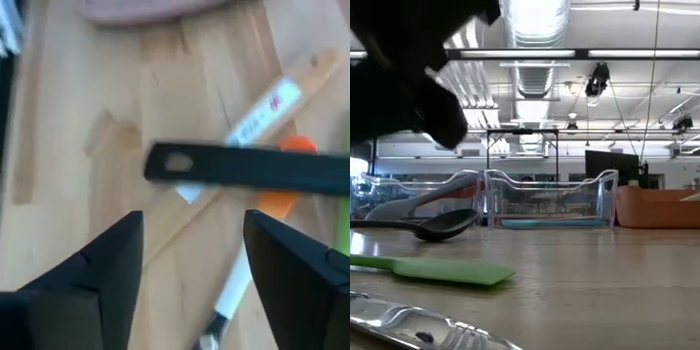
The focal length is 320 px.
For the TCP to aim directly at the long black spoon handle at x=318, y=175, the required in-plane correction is 0.06 metres right and 0.00 metres up.
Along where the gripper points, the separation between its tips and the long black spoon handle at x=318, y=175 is 0.04 metres.
